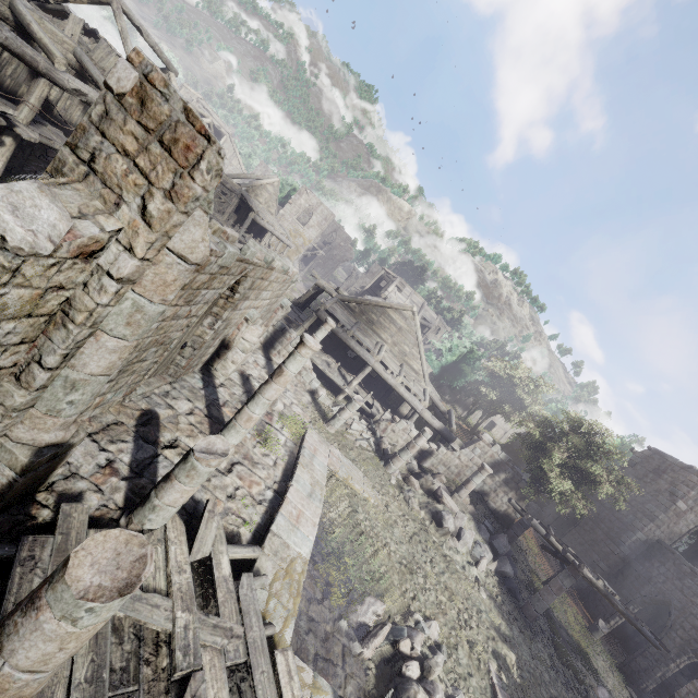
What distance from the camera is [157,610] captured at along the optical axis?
5.04 meters

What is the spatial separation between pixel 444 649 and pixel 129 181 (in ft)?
43.4

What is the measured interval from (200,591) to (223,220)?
29858 mm

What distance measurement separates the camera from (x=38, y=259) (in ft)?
10.4

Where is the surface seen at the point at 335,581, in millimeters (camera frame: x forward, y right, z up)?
(9367, -366, -6250)

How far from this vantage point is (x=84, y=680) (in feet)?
13.1

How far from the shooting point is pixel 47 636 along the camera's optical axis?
7.21 ft

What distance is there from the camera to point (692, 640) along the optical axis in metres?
17.0

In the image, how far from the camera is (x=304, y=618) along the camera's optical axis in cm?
777

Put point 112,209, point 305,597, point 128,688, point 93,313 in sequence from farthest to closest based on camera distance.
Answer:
point 305,597
point 128,688
point 93,313
point 112,209

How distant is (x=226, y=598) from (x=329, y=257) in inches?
2840

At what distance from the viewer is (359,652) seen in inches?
321

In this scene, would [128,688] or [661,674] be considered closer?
[128,688]

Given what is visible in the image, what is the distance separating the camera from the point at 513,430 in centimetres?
4869

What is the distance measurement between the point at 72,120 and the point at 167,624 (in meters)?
19.8

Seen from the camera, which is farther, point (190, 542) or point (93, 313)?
point (190, 542)

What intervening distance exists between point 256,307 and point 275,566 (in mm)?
8552

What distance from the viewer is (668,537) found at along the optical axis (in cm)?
2106

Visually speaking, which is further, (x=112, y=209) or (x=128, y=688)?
(x=128, y=688)

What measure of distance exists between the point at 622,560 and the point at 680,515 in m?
4.29

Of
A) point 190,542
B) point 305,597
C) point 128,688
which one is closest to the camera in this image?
point 128,688

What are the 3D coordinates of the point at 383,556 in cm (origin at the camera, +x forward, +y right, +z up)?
(1166, 115, -694)

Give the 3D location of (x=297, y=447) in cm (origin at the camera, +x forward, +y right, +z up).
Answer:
(1310, -194, -371)
